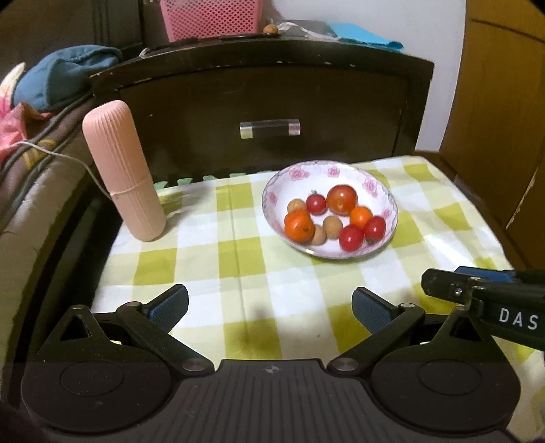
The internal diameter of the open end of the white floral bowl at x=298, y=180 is 0.175 meters.
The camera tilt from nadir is 44°.
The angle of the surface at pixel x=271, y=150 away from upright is 3°.
